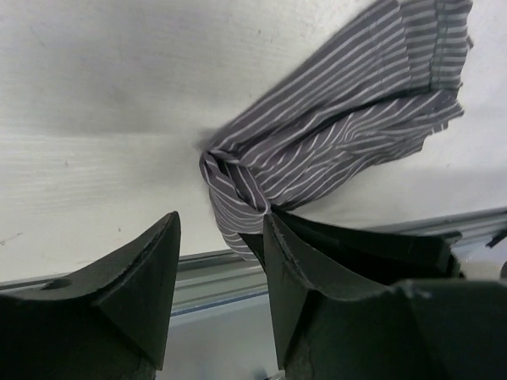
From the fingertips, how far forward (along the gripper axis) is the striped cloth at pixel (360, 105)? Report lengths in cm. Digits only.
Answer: 9.5
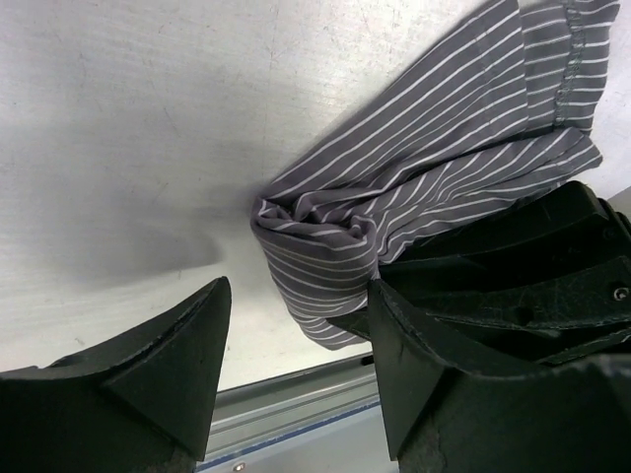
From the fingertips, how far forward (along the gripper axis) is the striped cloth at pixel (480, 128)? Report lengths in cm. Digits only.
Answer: 6.8
